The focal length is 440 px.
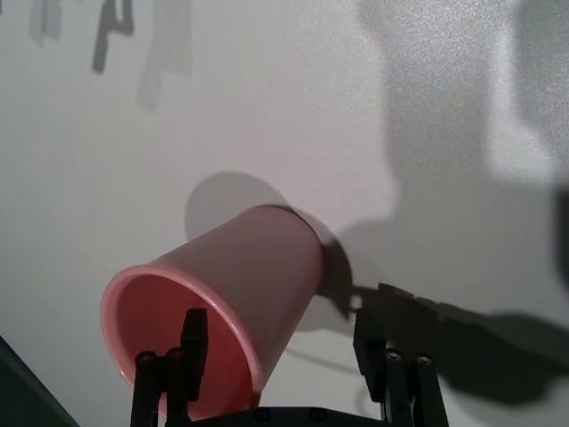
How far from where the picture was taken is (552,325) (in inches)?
7.01

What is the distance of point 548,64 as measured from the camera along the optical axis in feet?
0.489

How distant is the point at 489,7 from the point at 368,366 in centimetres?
12.8

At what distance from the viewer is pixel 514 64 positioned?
0.501 ft

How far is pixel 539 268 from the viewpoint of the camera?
0.566ft

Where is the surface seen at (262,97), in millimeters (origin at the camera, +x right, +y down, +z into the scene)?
(-10, -52, 196)

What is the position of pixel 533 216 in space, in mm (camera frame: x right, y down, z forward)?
(91, 1, 167)

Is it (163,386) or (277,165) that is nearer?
(163,386)

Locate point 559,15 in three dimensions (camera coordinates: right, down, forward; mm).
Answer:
(87, -63, 143)

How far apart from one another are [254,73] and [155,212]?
102 millimetres

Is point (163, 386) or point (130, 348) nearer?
point (163, 386)

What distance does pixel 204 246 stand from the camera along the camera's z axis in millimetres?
160

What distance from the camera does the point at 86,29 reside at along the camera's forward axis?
22.5 cm

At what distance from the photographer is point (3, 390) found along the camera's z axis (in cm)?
79.3

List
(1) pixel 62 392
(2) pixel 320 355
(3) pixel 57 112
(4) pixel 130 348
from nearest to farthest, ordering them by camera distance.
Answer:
(4) pixel 130 348 < (2) pixel 320 355 < (3) pixel 57 112 < (1) pixel 62 392

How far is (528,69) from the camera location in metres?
0.152

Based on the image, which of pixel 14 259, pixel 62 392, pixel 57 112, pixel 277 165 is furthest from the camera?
pixel 62 392

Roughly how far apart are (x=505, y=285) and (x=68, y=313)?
29.1 centimetres

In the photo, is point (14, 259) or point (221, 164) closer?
point (221, 164)

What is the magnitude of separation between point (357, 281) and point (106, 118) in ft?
0.528

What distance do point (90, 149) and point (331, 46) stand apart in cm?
15.7

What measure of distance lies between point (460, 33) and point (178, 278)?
127 mm

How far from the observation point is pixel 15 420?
2.511 feet
